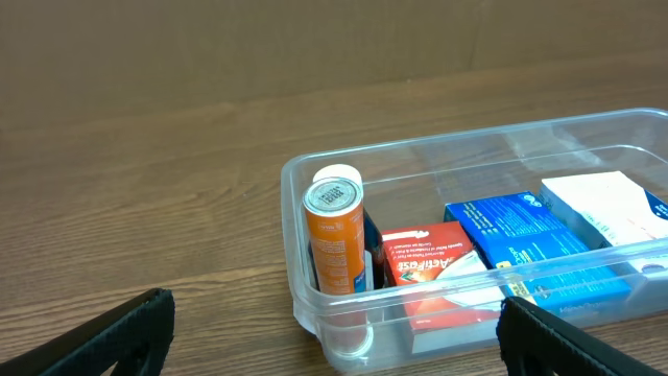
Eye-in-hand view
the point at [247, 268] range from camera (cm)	30.3
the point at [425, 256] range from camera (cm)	26.0
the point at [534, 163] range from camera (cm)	29.8
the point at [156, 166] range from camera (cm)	44.0
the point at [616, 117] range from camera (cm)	28.0
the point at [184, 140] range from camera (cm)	49.0
